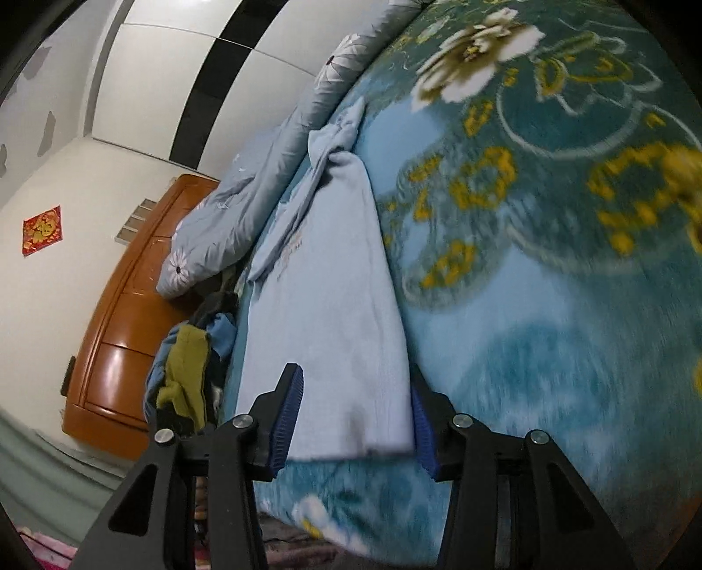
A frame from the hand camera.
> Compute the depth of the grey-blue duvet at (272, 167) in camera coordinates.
Approximately 67.9 cm.
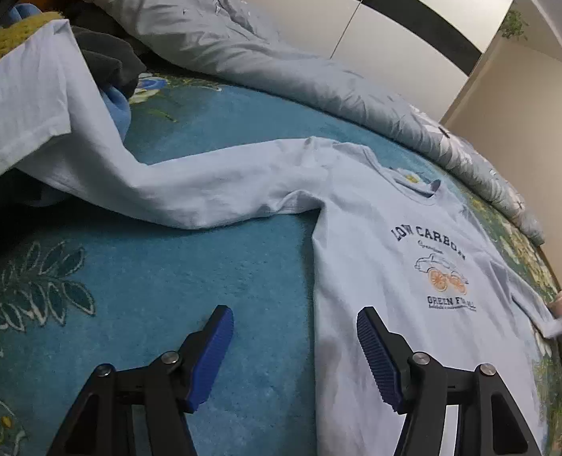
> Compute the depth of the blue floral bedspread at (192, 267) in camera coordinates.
Approximately 13.9 cm.
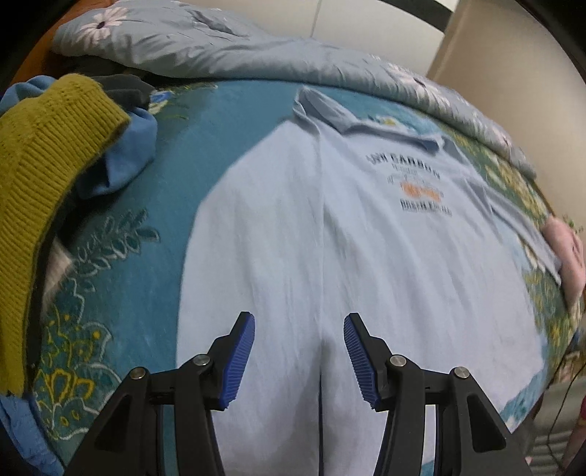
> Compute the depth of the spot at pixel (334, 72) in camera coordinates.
Approximately 39.5 cm.
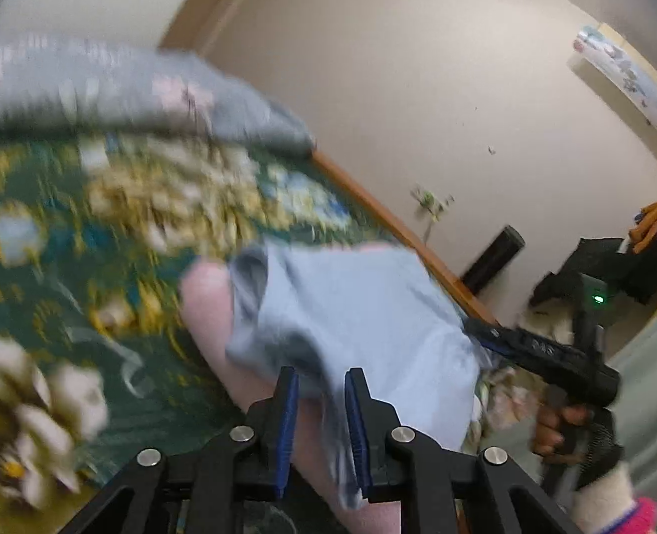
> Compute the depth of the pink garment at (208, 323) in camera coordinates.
Approximately 16.8 cm.
